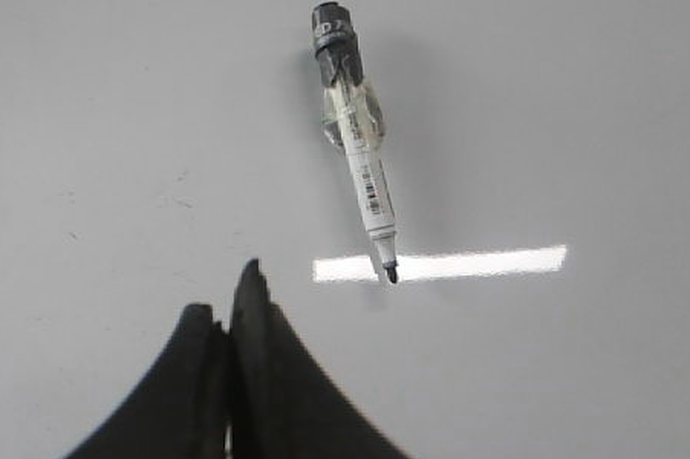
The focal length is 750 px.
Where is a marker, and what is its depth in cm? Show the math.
Pixel: (354, 127)
Edges: (319, 5), (397, 278)
Size in pixels = √((397 − 319)² + (278 − 5)²) = 284 px
True size ≈ 13.5 cm
Depth = focal length × true size / size in pixels = 750 × 13.5 / 284 = 35.7 cm
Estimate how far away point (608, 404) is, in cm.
35.2
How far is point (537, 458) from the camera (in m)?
0.349
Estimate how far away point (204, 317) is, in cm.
12.0
